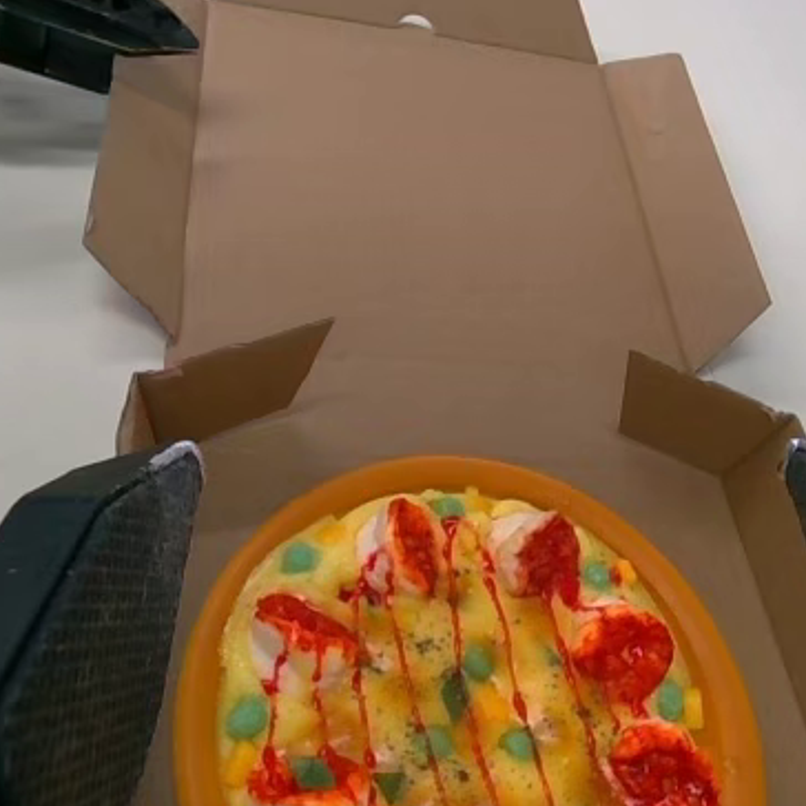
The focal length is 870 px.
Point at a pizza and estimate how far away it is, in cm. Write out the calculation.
Position in the image: (461, 705)
Opposite edges: (218, 700), (703, 700)
Size in the image = 703 - 218 = 485 px
Actual size ≈ 13.8 cm
Distance from the camera = focal length × actual size / size in the image = 870 × 13.8 / 485 = 24.8 cm
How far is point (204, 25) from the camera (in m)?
0.426
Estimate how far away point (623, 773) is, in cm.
23.3
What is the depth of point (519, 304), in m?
0.361
